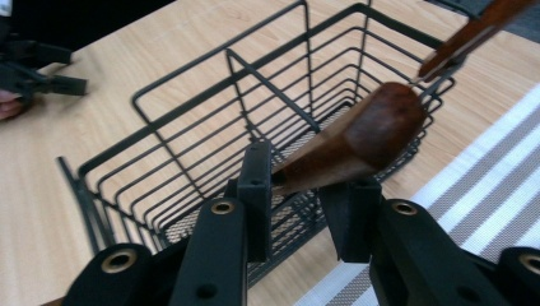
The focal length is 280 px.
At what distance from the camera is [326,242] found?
22.8cm

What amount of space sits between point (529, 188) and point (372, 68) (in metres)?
0.190

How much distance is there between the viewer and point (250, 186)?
74 mm

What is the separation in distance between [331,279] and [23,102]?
45.6 cm

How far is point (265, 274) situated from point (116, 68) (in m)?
0.375

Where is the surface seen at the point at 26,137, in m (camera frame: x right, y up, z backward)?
(-0.316, 0.020, -0.357)

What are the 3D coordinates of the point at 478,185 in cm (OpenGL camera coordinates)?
(17.9, -2.8, -23.5)

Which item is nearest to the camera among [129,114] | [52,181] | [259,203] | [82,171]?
[259,203]

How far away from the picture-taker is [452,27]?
35.0cm

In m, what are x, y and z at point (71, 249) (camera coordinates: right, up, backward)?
(-0.186, -0.091, -0.259)

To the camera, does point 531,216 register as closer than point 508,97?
Yes

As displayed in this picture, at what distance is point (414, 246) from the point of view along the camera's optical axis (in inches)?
2.26

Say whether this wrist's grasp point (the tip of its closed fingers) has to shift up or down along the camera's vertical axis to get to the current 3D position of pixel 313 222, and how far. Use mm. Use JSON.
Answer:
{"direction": "down", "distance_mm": 46}

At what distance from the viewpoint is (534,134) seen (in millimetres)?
253

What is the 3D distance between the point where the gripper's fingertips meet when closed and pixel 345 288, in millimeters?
143

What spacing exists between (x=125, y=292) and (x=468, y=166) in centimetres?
28.4

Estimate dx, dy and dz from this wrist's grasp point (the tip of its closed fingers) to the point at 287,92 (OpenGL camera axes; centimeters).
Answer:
(1.2, 7.8, -21.6)

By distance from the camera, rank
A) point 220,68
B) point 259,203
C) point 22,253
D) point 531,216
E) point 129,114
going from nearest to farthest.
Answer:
point 259,203 < point 531,216 < point 22,253 < point 129,114 < point 220,68

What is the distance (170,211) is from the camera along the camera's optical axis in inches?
10.39

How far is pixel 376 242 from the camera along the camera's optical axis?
75 millimetres

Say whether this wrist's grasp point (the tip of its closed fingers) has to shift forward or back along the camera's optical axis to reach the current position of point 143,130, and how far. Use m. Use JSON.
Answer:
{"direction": "forward", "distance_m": 0.039}

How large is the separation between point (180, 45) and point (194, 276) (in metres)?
0.430

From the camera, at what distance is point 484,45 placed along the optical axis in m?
0.325

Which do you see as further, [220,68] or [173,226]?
[220,68]

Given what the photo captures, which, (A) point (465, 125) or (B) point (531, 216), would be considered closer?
(B) point (531, 216)

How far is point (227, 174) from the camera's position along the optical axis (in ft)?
0.913

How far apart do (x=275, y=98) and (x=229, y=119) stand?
0.059 meters
